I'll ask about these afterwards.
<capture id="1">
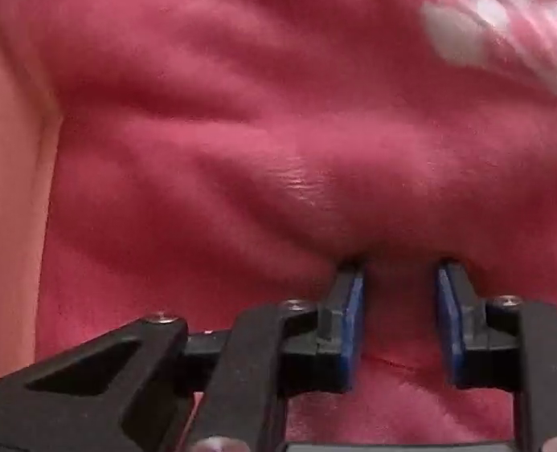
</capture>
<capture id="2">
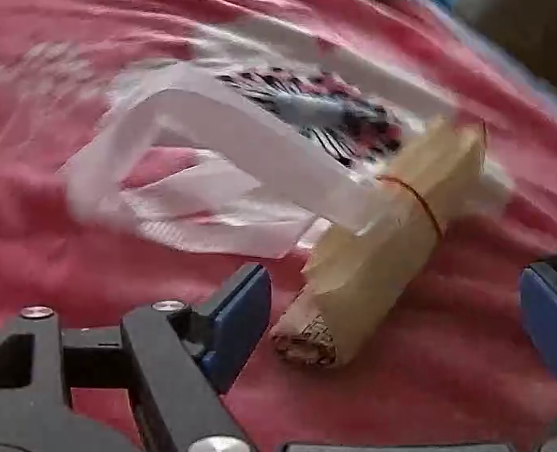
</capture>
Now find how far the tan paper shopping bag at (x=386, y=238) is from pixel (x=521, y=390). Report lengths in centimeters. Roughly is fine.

approx 8cm

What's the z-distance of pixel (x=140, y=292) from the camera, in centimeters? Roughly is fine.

24cm or so.

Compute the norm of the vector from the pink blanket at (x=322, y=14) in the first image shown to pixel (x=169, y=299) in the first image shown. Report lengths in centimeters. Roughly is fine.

Close to 9cm.

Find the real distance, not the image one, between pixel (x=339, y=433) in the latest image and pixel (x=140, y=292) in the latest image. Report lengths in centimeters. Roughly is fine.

Best guess: 10cm.

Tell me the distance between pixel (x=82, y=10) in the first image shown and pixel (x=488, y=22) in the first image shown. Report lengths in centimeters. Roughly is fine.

Roughly 12cm.

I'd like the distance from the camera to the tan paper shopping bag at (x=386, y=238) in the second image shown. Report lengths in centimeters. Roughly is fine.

I'd say 23cm.

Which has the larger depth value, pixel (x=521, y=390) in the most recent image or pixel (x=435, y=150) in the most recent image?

Pixel (x=435, y=150) in the most recent image lies farther out.

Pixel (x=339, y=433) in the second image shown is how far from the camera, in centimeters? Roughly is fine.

20cm or so.

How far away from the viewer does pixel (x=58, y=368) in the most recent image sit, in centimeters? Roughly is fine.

Around 9cm.

